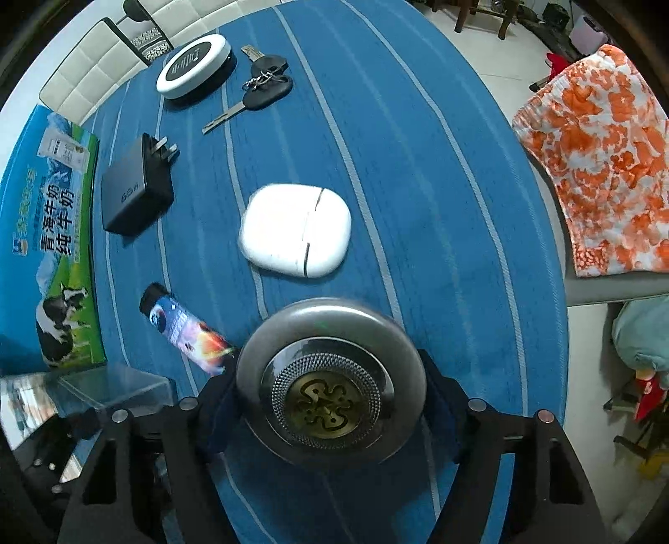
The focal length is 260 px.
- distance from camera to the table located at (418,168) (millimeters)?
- Around 130 mm.
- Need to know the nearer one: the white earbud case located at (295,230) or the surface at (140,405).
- The white earbud case located at (295,230).
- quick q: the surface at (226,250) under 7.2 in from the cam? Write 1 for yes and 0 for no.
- 1
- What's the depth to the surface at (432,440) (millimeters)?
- Around 123 mm.
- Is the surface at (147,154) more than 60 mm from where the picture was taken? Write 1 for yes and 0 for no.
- 1
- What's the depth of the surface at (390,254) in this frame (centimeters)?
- Around 13.0 cm.
